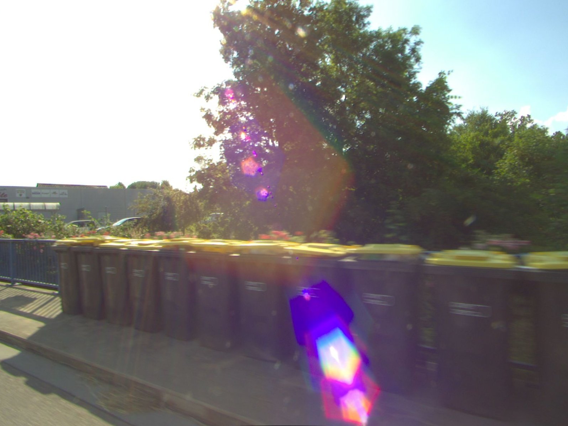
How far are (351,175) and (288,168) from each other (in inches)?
118

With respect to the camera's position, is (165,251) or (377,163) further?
(377,163)

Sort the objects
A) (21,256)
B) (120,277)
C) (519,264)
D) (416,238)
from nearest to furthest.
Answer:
(519,264)
(120,277)
(21,256)
(416,238)

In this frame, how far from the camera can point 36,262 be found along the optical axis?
23.4ft

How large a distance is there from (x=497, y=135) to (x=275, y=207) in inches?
1369

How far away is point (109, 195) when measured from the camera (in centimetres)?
3720

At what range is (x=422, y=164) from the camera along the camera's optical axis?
14.3 meters

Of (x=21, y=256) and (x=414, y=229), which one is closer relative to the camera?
(x=21, y=256)

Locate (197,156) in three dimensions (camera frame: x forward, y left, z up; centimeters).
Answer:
(1505, 374, 237)

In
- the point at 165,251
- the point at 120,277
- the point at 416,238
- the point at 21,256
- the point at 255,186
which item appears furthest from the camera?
the point at 255,186

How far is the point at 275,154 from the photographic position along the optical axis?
1306cm

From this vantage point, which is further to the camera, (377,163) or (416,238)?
(377,163)

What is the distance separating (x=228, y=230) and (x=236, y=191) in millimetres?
2129

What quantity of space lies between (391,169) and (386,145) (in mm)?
1034

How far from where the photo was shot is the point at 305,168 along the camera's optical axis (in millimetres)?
12467

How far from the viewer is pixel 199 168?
563 inches

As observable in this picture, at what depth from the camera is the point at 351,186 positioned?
46.8ft

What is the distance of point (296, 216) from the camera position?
40.8 ft

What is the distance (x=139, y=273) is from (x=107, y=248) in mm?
666

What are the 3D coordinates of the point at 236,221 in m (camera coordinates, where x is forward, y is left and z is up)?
(15.01, 2.02, -0.35)

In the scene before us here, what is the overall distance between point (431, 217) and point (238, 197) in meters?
6.57

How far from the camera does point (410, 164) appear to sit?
14.1m

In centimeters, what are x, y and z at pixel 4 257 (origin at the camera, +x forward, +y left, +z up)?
(795, 645, -99)
